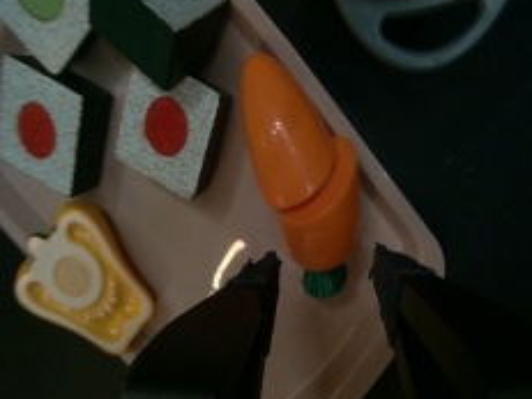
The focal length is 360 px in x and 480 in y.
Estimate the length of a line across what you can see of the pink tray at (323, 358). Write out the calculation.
Actual size: about 12.2 cm
Edges: (138, 268), (338, 108)
Size in pixels = sqrt((338 - 138)^2 + (268 - 108)^2) = 256 px
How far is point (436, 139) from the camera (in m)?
0.166
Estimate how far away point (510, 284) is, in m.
0.175
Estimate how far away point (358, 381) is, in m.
0.187
